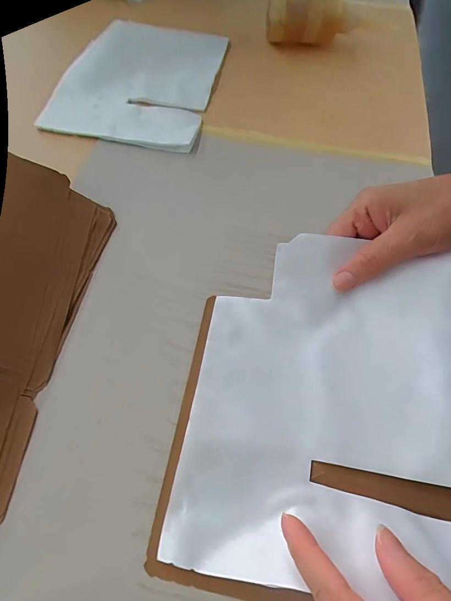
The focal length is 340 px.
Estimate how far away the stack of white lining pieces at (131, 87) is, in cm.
41.5
